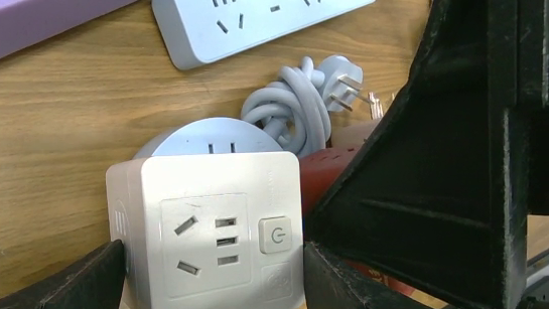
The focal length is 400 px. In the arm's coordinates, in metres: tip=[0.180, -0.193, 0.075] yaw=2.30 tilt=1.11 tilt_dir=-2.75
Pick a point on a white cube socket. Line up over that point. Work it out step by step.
White cube socket: at (207, 248)
Where the gripper would land: (213, 249)
Error right in the image ≈ -0.013 m
Error up in the image ≈ 0.000 m
Image right, in the arm's axes = (cos(yaw), sin(yaw)) = (cos(2.30), sin(2.30)) = (-0.666, 0.746)
Image up, in the arm's axes = (-sin(yaw), cos(yaw)) = (-0.746, -0.666)
Move = error right × image right + error up × image up = -0.013 × (-0.666, 0.746) + 0.000 × (-0.746, -0.666) = (0.009, -0.010) m
Target = tip + move = (0.180, -0.193) + (0.009, -0.010) = (0.189, -0.203) m
Length of the move = √(0.009² + (-0.010)²) = 0.013 m
Lined up already (within 0.02 m)? 0.013 < 0.02, so yes
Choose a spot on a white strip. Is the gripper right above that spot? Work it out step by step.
White strip: at (268, 0)
Where the gripper would land: (213, 249)
Error right in the image ≈ 0.056 m
Error up in the image ≈ 0.141 m
Image right, in the arm's axes = (cos(yaw), sin(yaw)) = (cos(2.30), sin(2.30)) = (-0.666, 0.746)
Image up, in the arm's axes = (-sin(yaw), cos(yaw)) = (-0.746, -0.666)
Move = error right × image right + error up × image up = 0.056 × (-0.666, 0.746) + 0.141 × (-0.746, -0.666) = (-0.142, -0.052) m
Target = tip + move = (0.180, -0.193) + (-0.142, -0.052) = (0.038, -0.245) m
Length of the move = √((-0.142)² + (-0.052)²) = 0.151 m
Lined up (within 0.02 m)? 0.151 ≥ 0.02, so no
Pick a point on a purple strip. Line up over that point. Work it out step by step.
Purple strip: at (25, 0)
Where the gripper would land: (213, 249)
Error right in the image ≈ -0.066 m
Error up in the image ≈ 0.094 m
Image right, in the arm's axes = (cos(yaw), sin(yaw)) = (cos(2.30), sin(2.30)) = (-0.666, 0.746)
Image up, in the arm's axes = (-sin(yaw), cos(yaw)) = (-0.746, -0.666)
Move = error right × image right + error up × image up = -0.066 × (-0.666, 0.746) + 0.094 × (-0.746, -0.666) = (-0.026, -0.112) m
Target = tip + move = (0.180, -0.193) + (-0.026, -0.112) = (0.154, -0.305) m
Length of the move = √((-0.026)² + (-0.112)²) = 0.115 m
Lined up already (within 0.02 m)? 0.115 ≥ 0.02, so no
